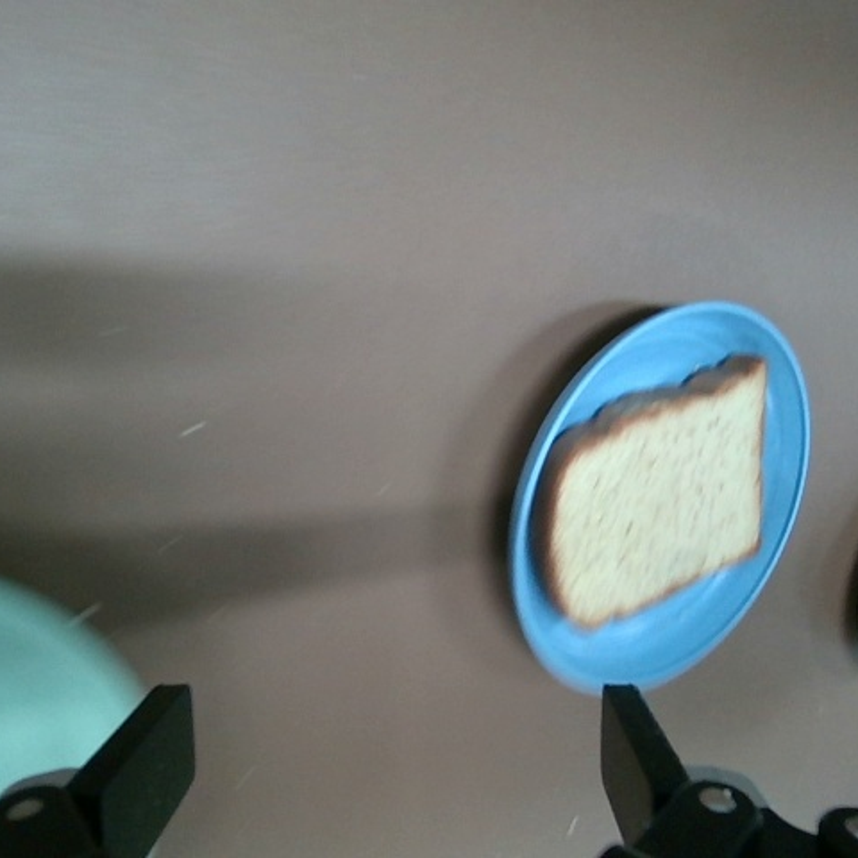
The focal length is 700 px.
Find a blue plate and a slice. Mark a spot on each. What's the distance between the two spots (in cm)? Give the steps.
Blue plate: at (646, 647), depth ≈ 37.6 cm
Slice: at (649, 496), depth ≈ 32.8 cm
Gap in the image plane ≈ 8.8 cm
Depth gap = 37.6 - 32.8 = 4.8 cm
Total distance = √(gap in the image plane² + depth gap²) = √(8.8² + 4.8²) = 10.0 cm
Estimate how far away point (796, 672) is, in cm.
48.9
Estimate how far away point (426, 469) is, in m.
0.285
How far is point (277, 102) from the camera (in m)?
0.219
